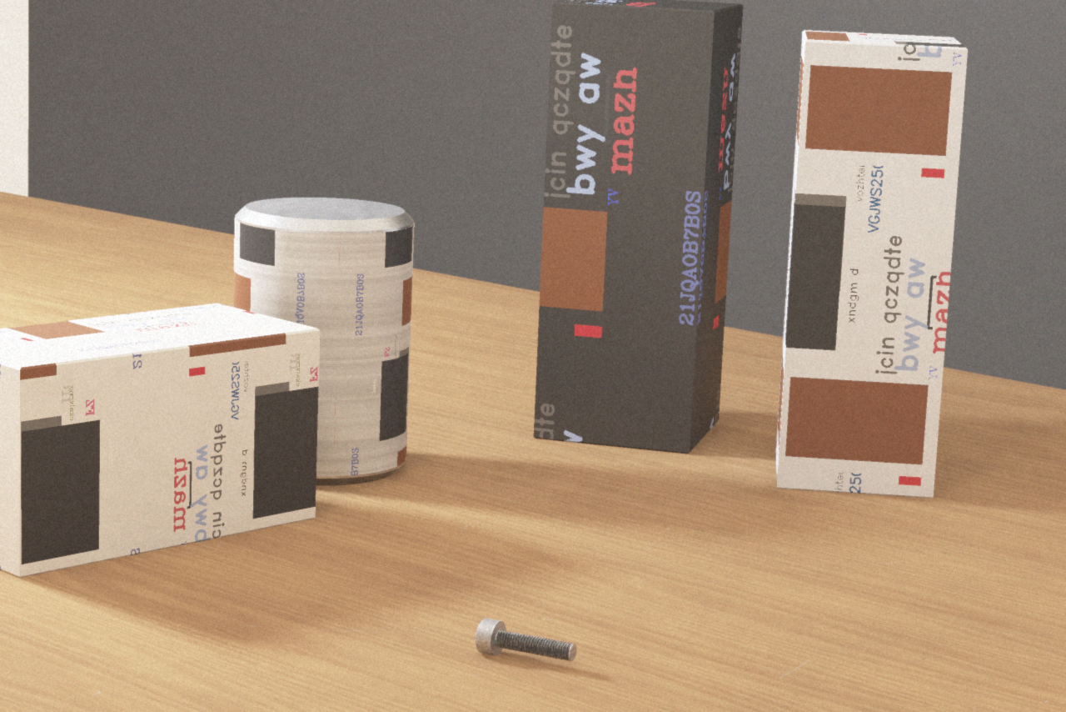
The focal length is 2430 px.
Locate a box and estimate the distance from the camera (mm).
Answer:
[152,433], 882 mm

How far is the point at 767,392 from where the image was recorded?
121.8 centimetres

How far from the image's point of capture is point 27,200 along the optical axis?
5.814ft

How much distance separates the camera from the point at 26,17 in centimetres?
600.1

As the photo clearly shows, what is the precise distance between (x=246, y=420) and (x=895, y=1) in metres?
0.794

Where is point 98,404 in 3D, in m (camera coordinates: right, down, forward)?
(-0.154, 0.017, 0.863)

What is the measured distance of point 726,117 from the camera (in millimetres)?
1093

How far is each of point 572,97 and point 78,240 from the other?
62.4 centimetres

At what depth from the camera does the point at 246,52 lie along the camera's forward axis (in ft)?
6.508

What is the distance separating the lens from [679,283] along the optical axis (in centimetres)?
106.5

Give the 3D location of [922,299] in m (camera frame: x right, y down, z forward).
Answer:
(0.161, -0.023, 1.003)

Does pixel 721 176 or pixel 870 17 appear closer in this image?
pixel 721 176

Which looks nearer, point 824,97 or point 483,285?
point 824,97

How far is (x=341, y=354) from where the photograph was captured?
98.4 cm

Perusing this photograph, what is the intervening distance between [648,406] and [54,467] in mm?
315

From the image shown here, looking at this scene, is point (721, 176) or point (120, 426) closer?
point (120, 426)

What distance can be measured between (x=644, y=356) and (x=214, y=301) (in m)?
0.402

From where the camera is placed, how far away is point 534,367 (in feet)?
4.115
